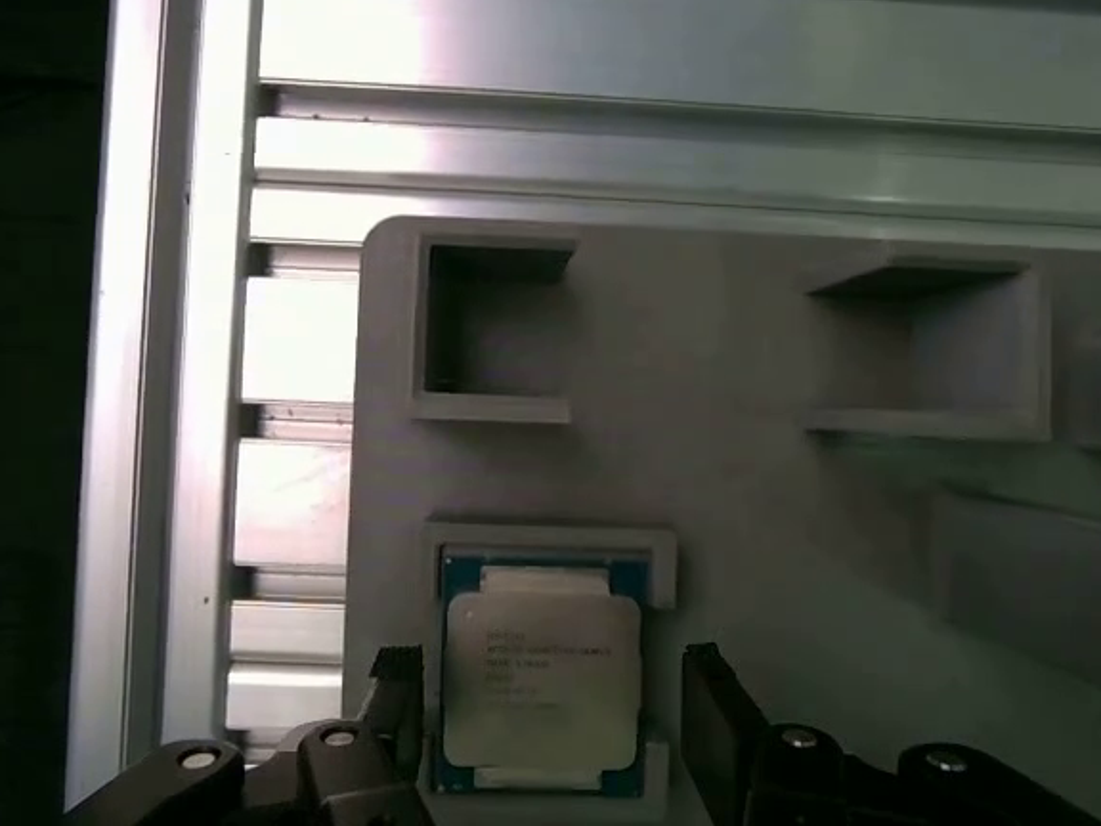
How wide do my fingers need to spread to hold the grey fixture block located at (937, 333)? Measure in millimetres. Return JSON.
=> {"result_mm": 47}
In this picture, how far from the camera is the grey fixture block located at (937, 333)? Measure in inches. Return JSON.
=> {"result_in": 7}
